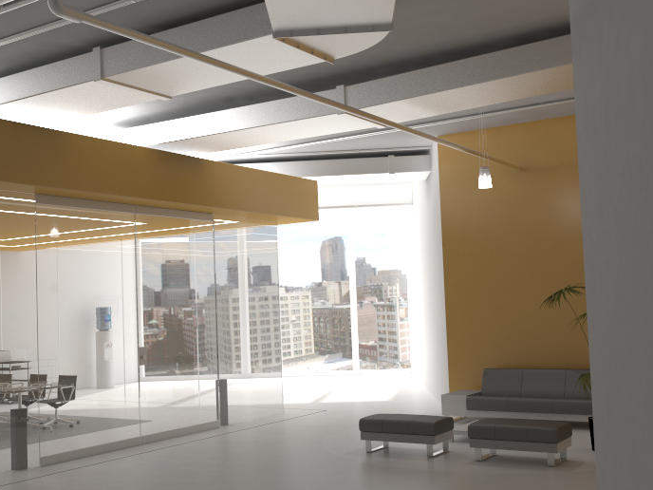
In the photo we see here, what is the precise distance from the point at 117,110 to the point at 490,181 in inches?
198

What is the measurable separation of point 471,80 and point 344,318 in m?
13.4

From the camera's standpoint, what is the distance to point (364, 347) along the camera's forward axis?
21710mm

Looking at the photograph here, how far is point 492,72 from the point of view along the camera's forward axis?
8.83 metres

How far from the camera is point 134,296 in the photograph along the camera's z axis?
11412 millimetres

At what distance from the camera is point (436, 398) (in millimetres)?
15740

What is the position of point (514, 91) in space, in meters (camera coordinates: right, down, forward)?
(2.05, -1.67, 9.34)

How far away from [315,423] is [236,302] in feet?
7.41

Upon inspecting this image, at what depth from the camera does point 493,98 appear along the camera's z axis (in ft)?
31.4

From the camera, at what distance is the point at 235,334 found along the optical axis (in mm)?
13269

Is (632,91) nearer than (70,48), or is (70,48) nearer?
(632,91)

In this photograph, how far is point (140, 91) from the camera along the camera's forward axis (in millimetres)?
8693

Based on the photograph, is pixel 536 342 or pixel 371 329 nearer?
pixel 536 342

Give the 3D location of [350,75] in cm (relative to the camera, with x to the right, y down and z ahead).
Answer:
(28, -200, 1001)

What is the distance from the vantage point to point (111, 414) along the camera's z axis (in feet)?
35.8

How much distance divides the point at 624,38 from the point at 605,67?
36cm

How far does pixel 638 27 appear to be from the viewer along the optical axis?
4505mm

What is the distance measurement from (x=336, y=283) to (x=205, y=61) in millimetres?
15427

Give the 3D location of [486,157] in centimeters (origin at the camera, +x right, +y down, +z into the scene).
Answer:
(222, -122, 1185)

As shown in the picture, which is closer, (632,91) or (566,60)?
(632,91)

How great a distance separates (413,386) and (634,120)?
14.0 m

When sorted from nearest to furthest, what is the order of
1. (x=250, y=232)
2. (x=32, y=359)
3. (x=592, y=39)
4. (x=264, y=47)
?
(x=592, y=39) → (x=264, y=47) → (x=32, y=359) → (x=250, y=232)

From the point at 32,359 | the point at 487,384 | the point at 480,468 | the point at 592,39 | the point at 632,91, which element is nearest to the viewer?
the point at 632,91
